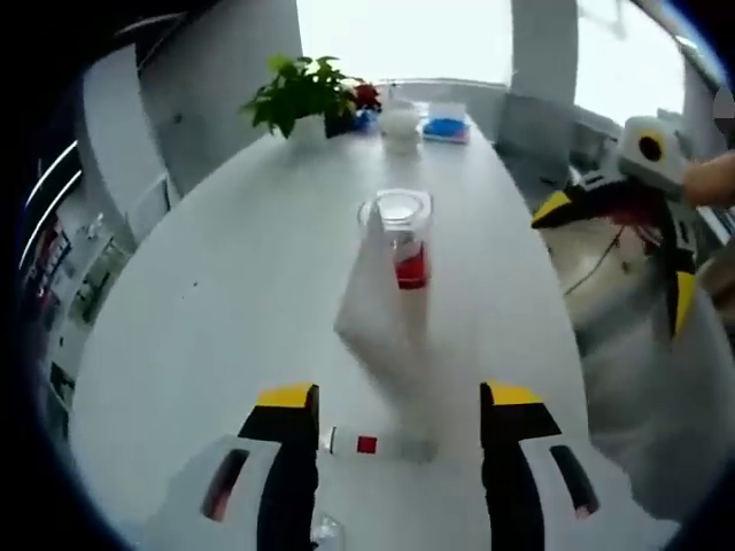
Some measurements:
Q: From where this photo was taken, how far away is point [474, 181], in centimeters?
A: Roughly 47.3 centimeters.
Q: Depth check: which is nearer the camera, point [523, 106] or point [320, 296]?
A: Point [320, 296].
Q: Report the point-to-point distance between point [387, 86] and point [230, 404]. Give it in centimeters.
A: Roughly 161.2 centimeters.
